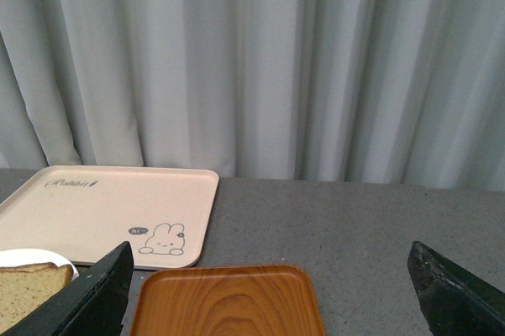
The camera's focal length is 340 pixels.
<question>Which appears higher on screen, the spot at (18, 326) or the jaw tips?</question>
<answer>the jaw tips</answer>
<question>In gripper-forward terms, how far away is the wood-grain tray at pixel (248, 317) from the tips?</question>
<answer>184 millimetres</answer>
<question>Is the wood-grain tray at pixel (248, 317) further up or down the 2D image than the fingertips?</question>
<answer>down</answer>
